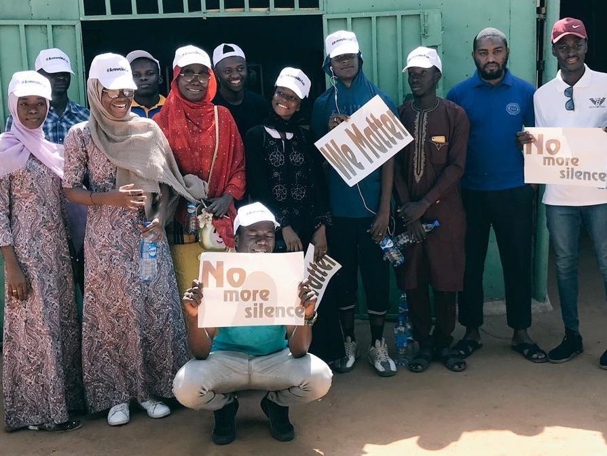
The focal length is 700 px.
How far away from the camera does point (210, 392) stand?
11.3 feet

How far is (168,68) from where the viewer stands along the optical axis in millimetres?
10625

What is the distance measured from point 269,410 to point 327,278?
0.95m

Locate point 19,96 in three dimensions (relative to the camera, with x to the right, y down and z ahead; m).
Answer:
(-1.48, -0.69, 3.64)

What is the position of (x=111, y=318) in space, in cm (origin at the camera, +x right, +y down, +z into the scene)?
(-104, 49, 379)

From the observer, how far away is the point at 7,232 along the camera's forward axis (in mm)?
3645

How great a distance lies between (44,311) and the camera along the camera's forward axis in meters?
3.71

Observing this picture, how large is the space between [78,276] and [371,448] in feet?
6.40

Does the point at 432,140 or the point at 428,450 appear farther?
the point at 432,140

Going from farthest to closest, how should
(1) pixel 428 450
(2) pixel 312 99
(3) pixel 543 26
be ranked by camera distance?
(2) pixel 312 99, (3) pixel 543 26, (1) pixel 428 450

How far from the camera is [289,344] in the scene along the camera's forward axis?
3504 mm

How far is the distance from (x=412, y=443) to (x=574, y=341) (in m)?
1.61

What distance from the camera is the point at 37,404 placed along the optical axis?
379cm

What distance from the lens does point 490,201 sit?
4449 mm

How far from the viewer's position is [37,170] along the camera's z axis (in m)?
3.72

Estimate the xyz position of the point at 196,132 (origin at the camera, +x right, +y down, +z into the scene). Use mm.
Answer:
(-611, -543, 3982)

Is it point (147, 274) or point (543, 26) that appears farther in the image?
point (543, 26)

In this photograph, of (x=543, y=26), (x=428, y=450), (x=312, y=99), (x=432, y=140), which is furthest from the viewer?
(x=312, y=99)

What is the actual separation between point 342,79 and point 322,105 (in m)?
0.24

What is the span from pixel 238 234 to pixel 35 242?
1111 millimetres

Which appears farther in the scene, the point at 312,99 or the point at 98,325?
the point at 312,99

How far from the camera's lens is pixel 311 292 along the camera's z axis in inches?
131

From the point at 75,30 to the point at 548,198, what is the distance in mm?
3451
